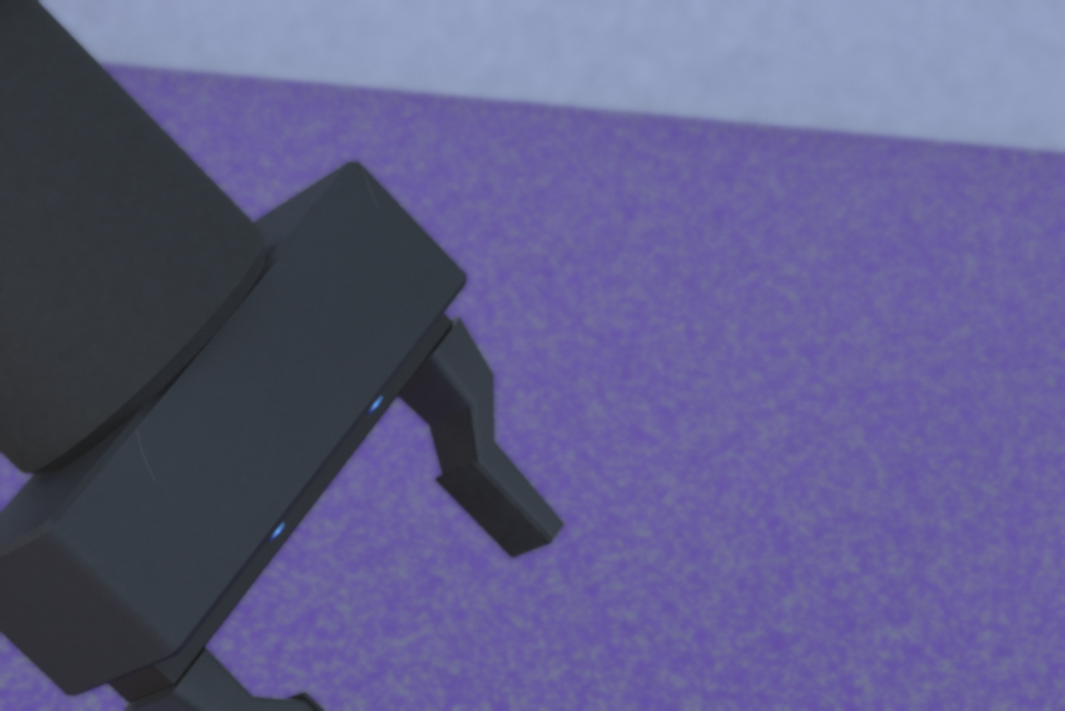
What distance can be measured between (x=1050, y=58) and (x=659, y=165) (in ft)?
1.477

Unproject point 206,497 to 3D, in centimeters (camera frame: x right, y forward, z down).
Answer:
(-5.7, 50.5, 2.5)

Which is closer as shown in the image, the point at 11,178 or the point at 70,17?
the point at 11,178

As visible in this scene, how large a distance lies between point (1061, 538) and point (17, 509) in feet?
6.547

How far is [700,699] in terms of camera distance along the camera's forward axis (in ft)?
7.129

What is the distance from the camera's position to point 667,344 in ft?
8.706

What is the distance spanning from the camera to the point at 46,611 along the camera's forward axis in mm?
507

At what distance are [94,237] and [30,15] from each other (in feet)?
0.139

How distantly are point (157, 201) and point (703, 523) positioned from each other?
1.904 m

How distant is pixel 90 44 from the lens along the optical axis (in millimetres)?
3042

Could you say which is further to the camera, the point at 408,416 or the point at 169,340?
the point at 408,416

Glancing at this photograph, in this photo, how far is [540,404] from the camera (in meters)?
2.531

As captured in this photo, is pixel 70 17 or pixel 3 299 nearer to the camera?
pixel 3 299

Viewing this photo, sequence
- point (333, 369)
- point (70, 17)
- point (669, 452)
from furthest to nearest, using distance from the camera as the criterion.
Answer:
point (70, 17)
point (669, 452)
point (333, 369)

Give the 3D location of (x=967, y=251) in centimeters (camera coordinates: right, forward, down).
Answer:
(43.8, 289.4, -10.4)

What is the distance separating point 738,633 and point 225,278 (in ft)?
5.822

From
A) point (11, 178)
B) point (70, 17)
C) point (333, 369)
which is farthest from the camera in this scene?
point (70, 17)

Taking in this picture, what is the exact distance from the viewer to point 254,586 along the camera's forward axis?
2.236 meters

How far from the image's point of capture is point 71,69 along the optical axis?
0.506 m

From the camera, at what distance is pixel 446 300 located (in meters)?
0.546

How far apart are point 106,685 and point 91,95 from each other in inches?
64.56

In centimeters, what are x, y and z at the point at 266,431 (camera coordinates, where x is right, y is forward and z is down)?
(-4.8, 51.6, 1.4)

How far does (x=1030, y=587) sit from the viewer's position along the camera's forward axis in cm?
236.3
